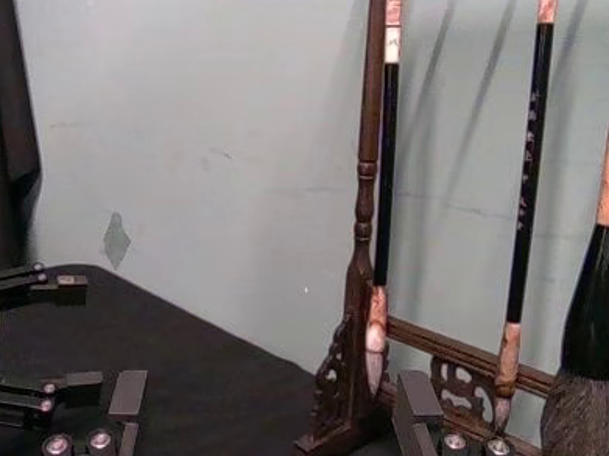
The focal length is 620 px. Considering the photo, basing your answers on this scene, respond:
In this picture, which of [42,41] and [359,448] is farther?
[42,41]

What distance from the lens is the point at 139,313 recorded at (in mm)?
669

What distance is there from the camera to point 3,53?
2.848 feet

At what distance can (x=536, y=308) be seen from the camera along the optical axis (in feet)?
1.321

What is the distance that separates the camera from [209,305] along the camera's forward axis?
653 millimetres

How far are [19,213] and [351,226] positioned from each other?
0.706 m

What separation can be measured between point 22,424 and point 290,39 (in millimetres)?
362

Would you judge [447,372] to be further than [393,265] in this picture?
No

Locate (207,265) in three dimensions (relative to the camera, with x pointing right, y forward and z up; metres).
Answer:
(-0.103, 0.645, -0.039)

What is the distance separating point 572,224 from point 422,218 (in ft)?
0.336

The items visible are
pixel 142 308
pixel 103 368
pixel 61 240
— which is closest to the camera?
pixel 103 368

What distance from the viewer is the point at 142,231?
72.7 cm

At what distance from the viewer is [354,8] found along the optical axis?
464 mm

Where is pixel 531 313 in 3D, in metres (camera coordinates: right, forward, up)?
(0.142, 0.405, -0.054)

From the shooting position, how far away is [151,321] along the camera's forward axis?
2.122ft

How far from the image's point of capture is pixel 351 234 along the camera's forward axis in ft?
1.652

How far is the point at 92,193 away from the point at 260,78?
367mm

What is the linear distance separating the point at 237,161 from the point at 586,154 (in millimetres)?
317

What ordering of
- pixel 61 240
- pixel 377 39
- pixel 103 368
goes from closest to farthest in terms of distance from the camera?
pixel 377 39, pixel 103 368, pixel 61 240

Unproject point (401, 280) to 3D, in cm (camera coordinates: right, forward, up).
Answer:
(7.1, 47.2, -3.9)

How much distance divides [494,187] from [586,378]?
145mm

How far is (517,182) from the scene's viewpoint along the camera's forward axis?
1.307 ft

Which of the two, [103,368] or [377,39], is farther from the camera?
[103,368]
